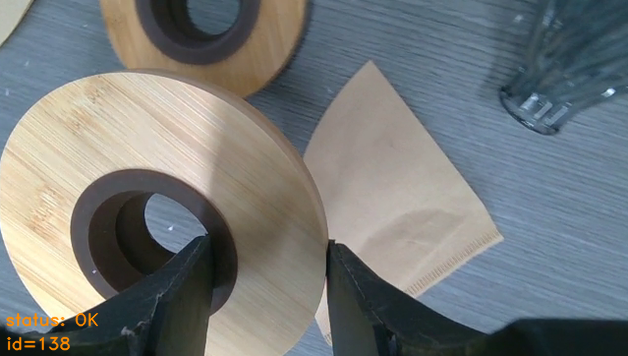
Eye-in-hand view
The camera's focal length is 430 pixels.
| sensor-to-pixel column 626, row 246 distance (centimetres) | 22.5 |
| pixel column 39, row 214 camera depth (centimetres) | 14.0 |
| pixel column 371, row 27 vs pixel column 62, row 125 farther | pixel column 371, row 27 |
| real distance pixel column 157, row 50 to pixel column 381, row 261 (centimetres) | 15.9 |
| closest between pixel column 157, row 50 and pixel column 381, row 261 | pixel column 157, row 50 |
